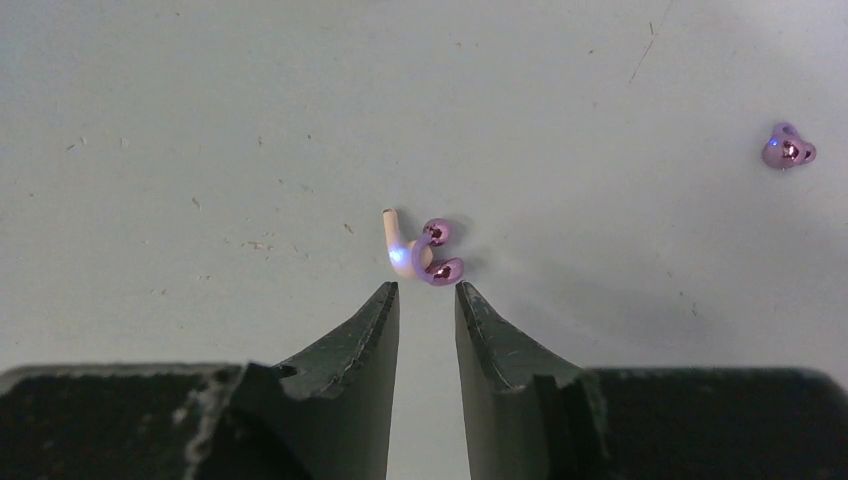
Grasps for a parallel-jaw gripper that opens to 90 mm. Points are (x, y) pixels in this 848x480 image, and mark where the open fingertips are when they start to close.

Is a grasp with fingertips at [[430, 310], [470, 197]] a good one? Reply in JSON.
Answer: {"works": true}

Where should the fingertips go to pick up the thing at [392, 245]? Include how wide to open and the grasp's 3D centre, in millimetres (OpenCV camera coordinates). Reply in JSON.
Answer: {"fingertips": [[348, 278], [491, 226]], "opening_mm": 70, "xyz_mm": [-3, 4, 196]}

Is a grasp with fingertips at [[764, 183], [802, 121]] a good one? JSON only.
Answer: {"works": true}

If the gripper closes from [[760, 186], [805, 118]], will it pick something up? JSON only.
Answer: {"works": true}

